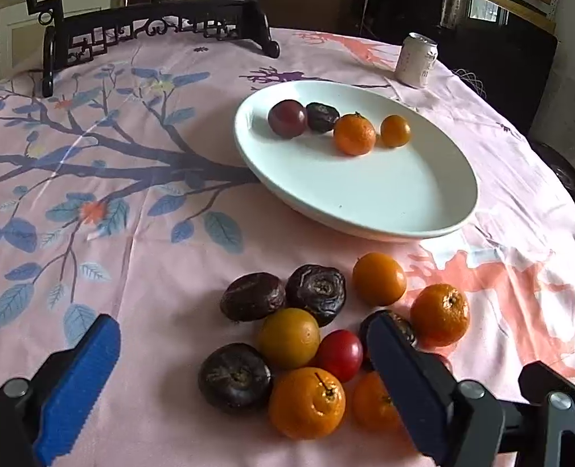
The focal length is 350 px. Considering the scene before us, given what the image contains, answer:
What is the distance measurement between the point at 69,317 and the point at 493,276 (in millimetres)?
345

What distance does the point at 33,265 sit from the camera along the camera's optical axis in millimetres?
211

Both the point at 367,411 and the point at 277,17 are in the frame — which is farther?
the point at 277,17

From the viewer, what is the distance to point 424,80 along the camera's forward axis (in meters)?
0.545

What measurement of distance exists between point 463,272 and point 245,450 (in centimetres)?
22.8

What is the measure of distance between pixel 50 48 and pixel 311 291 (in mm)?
484

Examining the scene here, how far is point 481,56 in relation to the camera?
114.7 centimetres

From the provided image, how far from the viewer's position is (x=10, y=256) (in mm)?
210

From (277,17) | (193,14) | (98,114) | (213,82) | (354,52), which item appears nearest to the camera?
(98,114)

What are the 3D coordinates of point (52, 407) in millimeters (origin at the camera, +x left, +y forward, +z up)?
(53, 60, -42)

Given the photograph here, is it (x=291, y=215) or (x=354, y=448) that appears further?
(x=291, y=215)

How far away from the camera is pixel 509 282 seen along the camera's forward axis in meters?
0.279

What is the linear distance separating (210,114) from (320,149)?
0.433 feet

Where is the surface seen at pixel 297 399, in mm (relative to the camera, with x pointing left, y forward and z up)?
(-7, 160, -82)

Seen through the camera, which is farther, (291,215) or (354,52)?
(354,52)

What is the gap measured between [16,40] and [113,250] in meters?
1.357

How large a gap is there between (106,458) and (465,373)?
0.239 meters

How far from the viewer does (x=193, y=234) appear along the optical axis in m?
0.261

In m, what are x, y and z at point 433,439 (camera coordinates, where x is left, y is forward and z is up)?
(-0.037, 0.070, -0.050)

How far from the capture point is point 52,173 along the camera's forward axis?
0.918 feet

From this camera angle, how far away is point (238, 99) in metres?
0.401

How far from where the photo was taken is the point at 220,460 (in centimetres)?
15.8

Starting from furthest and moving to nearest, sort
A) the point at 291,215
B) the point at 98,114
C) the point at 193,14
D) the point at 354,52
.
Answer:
the point at 354,52 → the point at 193,14 → the point at 98,114 → the point at 291,215
